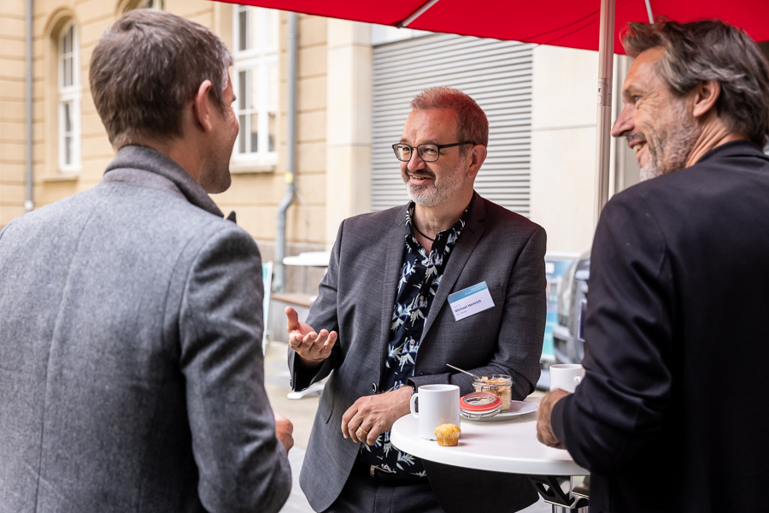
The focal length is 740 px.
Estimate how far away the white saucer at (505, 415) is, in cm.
190.1
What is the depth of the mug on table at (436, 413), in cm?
169.2
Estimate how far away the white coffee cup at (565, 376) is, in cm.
185.1
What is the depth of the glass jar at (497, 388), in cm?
189.8
